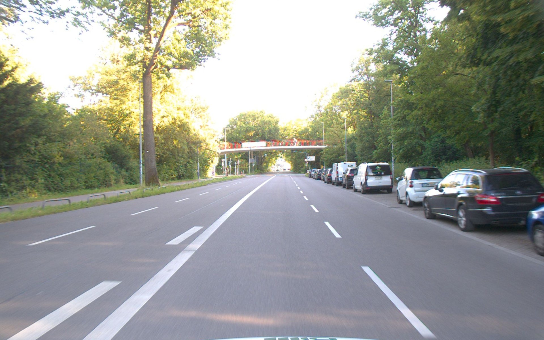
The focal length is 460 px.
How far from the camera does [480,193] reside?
1095 cm

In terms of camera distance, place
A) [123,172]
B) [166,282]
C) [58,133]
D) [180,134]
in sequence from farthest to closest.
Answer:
[180,134], [123,172], [58,133], [166,282]

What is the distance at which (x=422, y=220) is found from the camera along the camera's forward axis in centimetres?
1380

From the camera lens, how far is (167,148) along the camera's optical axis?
50.7 metres

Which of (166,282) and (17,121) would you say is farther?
(17,121)

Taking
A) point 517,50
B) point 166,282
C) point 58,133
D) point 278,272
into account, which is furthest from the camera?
point 58,133

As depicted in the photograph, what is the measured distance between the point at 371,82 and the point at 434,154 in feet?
70.8

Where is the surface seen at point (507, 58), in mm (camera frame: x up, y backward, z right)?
(3261, -14340, 7239)

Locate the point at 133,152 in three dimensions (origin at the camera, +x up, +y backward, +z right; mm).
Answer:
(1399, -44520, -13928)

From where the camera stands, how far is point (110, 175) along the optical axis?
115 ft

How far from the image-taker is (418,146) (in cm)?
3591

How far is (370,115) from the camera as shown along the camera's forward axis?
2008 inches

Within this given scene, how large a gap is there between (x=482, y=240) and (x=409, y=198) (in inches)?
343

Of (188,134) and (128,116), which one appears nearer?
(128,116)

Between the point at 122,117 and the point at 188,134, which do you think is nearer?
the point at 122,117

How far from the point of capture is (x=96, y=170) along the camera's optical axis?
32905 mm

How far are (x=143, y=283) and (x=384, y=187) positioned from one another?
23540 millimetres

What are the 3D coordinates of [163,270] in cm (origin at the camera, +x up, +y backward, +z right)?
(-146, -680, -167)

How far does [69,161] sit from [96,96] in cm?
2059

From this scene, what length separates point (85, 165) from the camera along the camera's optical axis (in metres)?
31.8

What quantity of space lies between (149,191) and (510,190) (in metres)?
21.6

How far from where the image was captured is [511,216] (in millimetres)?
10499

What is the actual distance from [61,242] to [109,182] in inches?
1055
